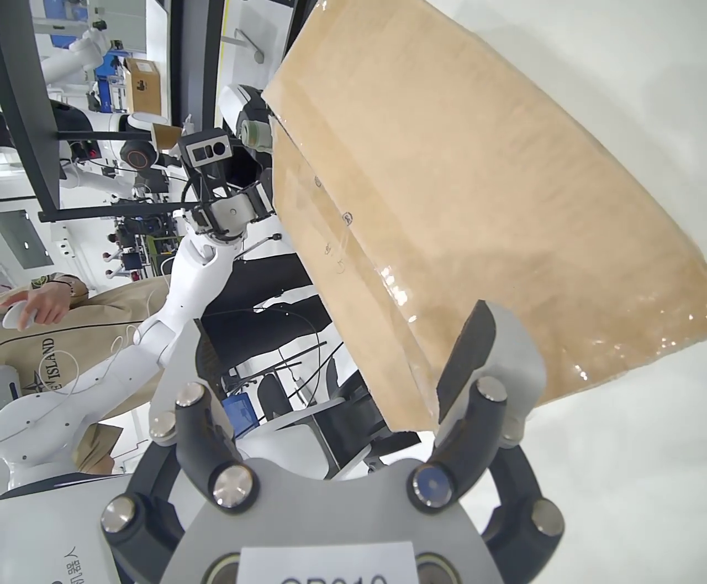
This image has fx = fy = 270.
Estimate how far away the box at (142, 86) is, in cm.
126.5
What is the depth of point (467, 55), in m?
0.143
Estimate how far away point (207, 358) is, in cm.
9.9
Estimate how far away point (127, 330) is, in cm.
61.0
